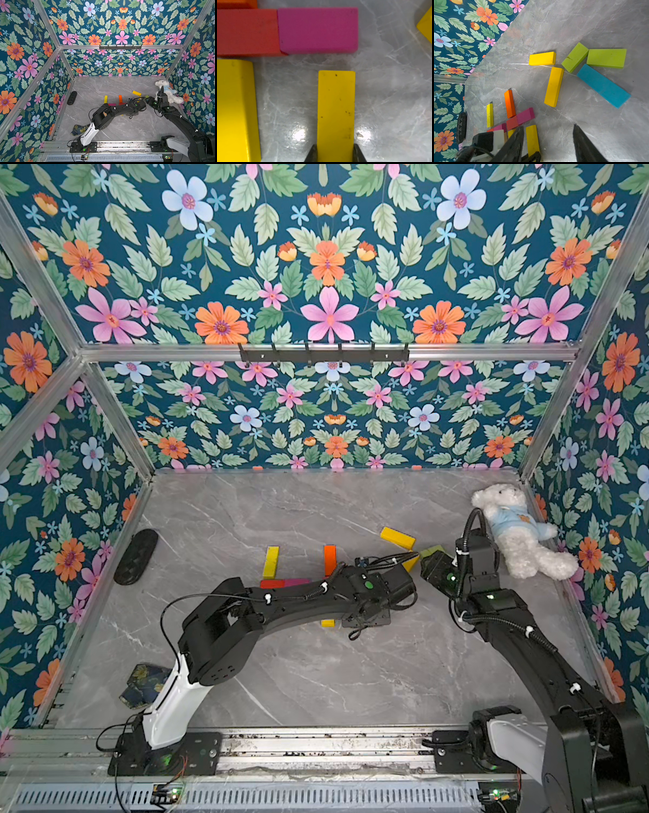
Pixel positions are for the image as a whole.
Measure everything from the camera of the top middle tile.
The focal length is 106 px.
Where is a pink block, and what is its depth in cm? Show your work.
Location: (318, 30)
Edges: (278, 31), (358, 29)
Span in the image = √((358 − 278)² + (31 − 29)²) = 80 px
Physical span ≈ 6.1 cm
Depth = focal length × physical span ÷ span in the image = 106 × 6.1 ÷ 80 = 8.1 cm
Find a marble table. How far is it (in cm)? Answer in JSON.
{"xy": [419, 108], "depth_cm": 10.5}
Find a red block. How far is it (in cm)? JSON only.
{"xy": [237, 31], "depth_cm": 7.8}
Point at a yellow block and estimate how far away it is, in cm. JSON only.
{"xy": [335, 108], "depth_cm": 7.9}
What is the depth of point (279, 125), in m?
0.102
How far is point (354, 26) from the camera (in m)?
0.081
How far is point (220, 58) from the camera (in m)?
0.092
